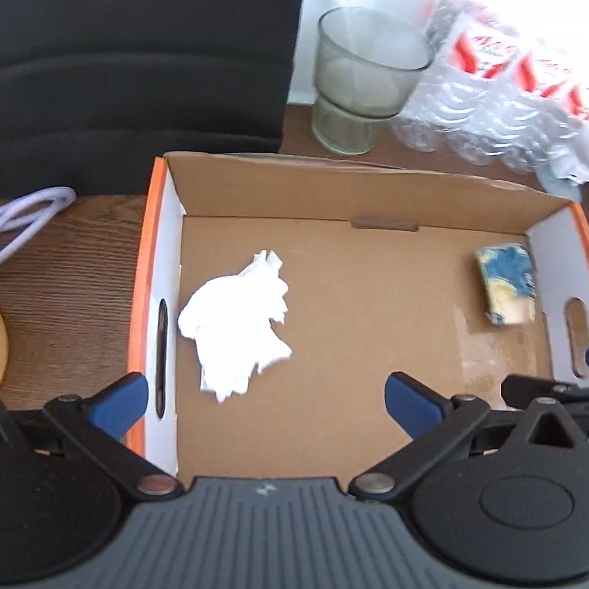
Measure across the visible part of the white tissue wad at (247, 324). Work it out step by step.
Actual size ≈ 6.0 cm
Edges: (196, 343), (286, 310)
Size in pixels = √((286 − 196)² + (343 − 310)²) = 96 px
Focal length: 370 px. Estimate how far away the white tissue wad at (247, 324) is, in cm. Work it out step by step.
Depth = focal length × actual size / size in pixels = 370 × 6.0 / 96 = 23.1 cm
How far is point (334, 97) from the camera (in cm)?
25.1
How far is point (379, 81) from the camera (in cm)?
22.0
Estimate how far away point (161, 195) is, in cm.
20.1
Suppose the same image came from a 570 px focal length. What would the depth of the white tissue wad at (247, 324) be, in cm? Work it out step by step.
Depth = focal length × actual size / size in pixels = 570 × 6.0 / 96 = 35.6 cm
